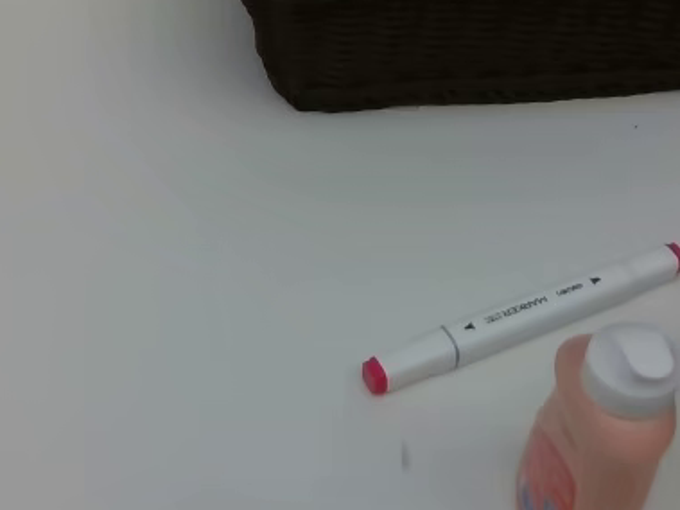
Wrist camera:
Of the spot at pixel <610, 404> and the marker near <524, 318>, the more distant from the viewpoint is the marker near <524, 318>.
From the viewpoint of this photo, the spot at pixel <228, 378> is 423 mm away.
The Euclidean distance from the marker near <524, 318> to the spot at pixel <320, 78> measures 147 mm.
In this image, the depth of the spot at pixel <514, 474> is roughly 402 mm.
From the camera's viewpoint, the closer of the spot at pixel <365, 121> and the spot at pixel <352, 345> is the spot at pixel <352, 345>.
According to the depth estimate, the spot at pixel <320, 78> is 500 mm from the camera.
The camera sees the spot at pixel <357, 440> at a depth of 408 mm.
